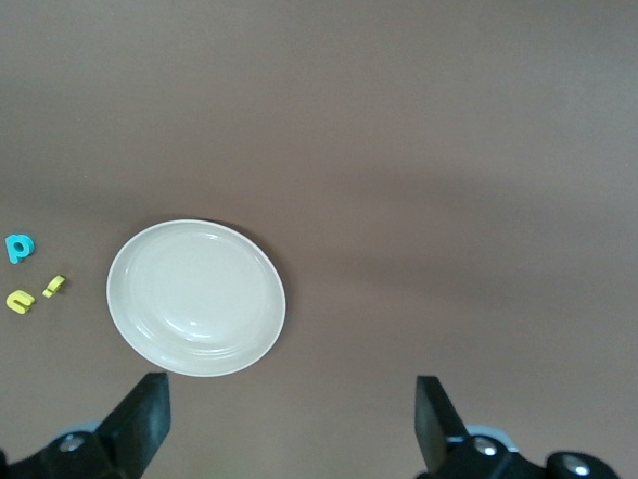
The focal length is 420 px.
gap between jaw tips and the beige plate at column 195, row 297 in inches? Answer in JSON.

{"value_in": 13.9}

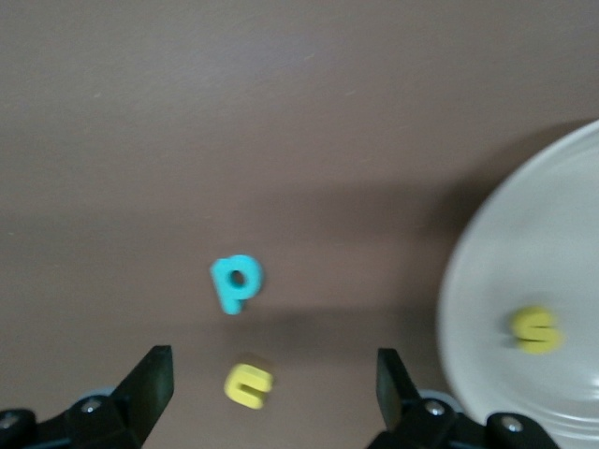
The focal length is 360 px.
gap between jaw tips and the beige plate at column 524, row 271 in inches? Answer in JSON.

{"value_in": 5.3}

